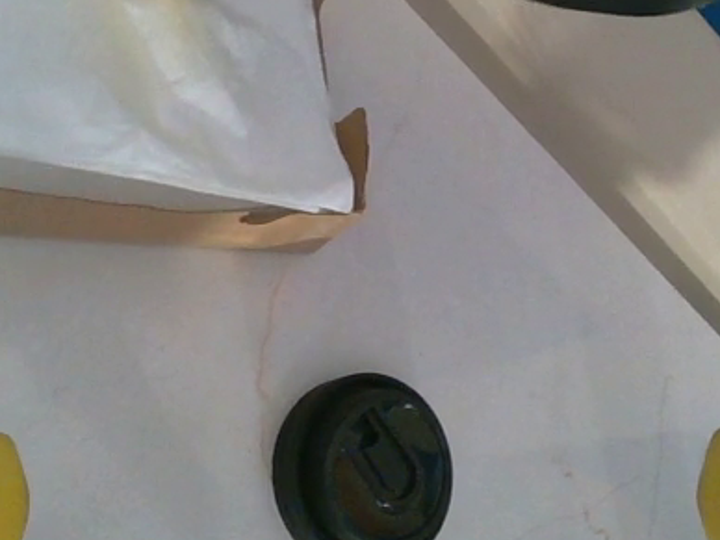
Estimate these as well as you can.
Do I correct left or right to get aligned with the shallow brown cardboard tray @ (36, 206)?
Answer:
Left.
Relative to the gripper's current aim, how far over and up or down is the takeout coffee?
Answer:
0.3 centimeters to the right / 18.0 centimeters down.
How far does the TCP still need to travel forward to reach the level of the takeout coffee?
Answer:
17.1 centimeters.
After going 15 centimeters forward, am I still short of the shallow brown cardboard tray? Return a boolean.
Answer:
True
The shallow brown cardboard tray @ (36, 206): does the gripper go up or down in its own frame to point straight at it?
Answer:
Down.
